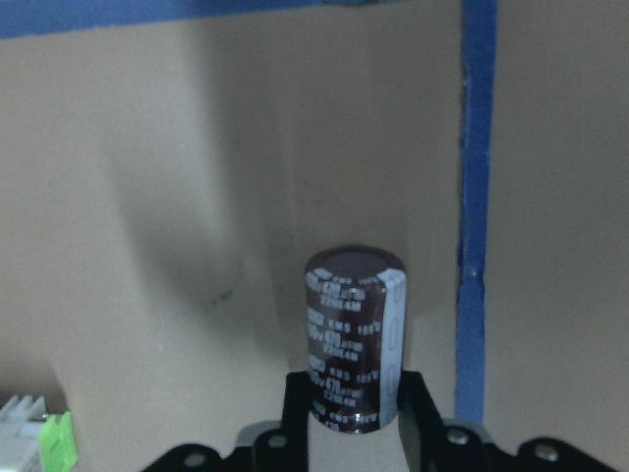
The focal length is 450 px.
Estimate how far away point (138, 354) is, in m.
0.165
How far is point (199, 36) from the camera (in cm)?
12.7
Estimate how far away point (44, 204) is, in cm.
14.4
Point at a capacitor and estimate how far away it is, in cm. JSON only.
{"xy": [355, 282], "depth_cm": 13.0}
